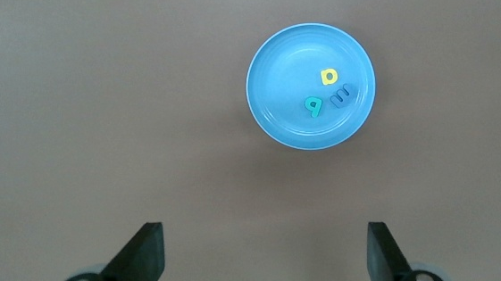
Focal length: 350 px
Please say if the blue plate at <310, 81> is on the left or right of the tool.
Right

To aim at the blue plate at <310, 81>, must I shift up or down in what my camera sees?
Up

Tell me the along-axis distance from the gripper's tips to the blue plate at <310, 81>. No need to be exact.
15 inches

